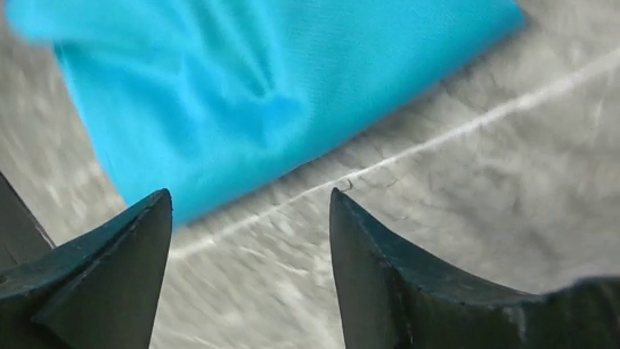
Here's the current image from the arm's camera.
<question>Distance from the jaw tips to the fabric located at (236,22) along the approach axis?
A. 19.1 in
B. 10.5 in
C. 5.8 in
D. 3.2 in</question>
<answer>D. 3.2 in</answer>
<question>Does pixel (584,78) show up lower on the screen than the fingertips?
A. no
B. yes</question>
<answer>A. no</answer>
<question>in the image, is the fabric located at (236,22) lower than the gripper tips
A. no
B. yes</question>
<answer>A. no</answer>
